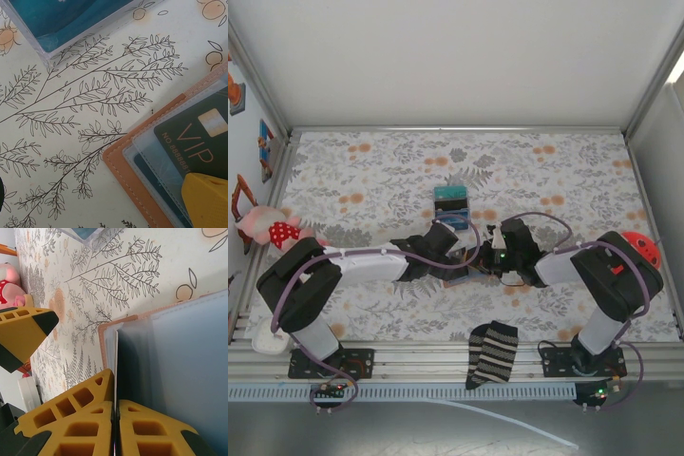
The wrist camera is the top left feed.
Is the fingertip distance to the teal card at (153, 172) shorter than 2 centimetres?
No.

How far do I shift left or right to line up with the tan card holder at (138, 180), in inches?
1.0 inches to the right.

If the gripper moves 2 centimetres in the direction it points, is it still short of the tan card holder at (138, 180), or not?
No.

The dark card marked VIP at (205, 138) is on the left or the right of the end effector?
Right.

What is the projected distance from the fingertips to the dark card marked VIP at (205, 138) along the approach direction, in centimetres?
1.0 centimetres.

